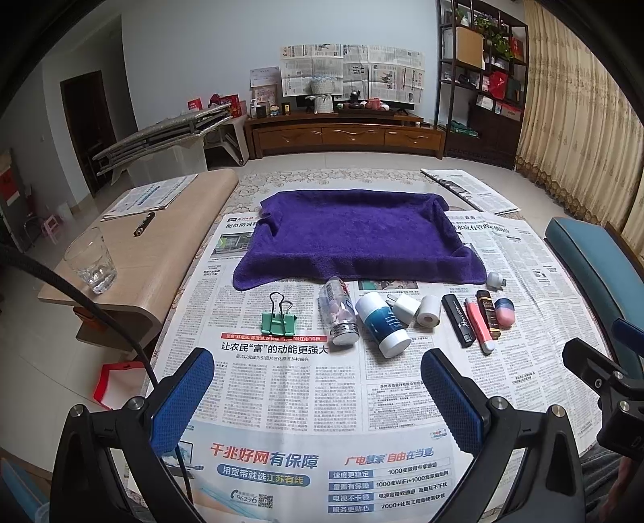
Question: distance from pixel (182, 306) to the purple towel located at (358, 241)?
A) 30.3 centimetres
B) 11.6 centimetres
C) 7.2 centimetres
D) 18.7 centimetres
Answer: A

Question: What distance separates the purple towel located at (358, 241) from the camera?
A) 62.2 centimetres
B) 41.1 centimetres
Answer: B

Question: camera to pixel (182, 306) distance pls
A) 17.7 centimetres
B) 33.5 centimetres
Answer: B

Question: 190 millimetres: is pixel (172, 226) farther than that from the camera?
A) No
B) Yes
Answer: B

